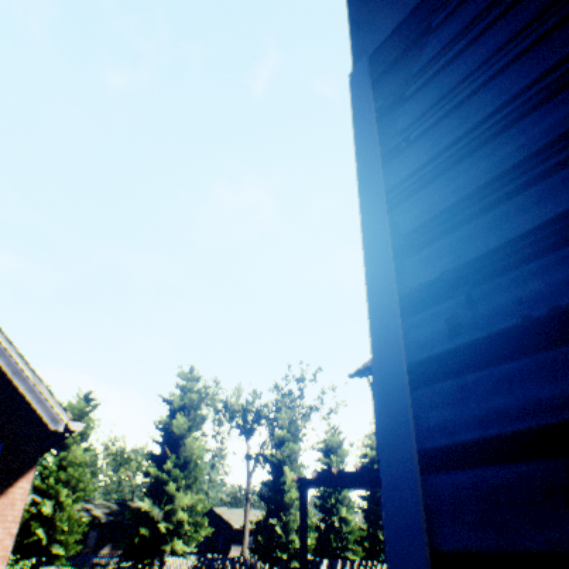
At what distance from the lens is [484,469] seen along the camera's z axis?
1.10m

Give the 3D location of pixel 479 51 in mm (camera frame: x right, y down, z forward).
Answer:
(682, -818, 1531)

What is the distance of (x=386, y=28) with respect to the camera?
212 centimetres

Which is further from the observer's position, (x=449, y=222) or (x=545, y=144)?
(x=449, y=222)

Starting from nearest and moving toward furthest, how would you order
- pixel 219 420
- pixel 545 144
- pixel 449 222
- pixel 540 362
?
1. pixel 540 362
2. pixel 545 144
3. pixel 449 222
4. pixel 219 420

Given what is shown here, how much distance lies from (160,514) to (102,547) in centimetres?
2581

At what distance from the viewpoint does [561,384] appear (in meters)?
1.01

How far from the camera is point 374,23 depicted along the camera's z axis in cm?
223

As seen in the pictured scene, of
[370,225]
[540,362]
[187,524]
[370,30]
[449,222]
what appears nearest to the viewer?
[540,362]

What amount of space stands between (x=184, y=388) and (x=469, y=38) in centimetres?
3651

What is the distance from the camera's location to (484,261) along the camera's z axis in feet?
4.15

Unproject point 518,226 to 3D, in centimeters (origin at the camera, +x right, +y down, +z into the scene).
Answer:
(63, -16, 121)

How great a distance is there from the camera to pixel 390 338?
4.80ft

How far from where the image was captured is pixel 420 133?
1669 mm

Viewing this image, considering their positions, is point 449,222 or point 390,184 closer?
point 449,222

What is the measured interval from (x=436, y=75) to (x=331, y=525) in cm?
4450

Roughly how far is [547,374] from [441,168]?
77 centimetres

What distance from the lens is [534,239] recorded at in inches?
45.6

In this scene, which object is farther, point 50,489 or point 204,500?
point 204,500

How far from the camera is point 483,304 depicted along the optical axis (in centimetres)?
123

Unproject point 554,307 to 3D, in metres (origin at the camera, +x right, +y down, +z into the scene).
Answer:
(0.64, 0.05, 1.07)

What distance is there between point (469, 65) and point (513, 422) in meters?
1.20

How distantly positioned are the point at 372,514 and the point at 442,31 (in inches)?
1869
